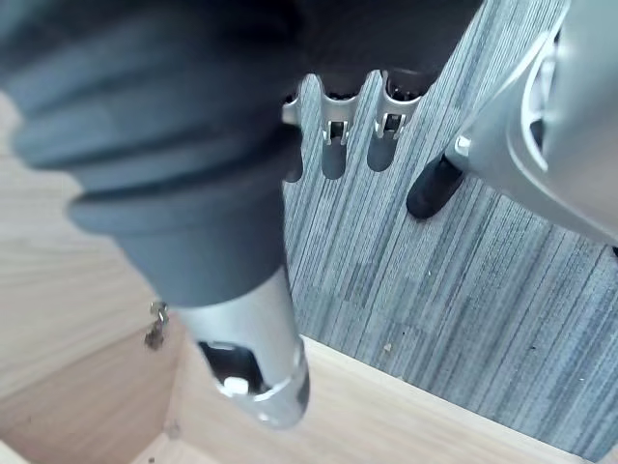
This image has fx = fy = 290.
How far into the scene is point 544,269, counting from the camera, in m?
Approx. 0.509 meters.
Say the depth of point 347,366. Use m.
Approx. 0.604 meters.
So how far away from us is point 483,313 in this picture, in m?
Approx. 0.549 meters.
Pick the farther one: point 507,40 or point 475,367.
Point 475,367.
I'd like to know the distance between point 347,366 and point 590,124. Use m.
Approx. 0.580 meters.
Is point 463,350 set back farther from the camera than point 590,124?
Yep.
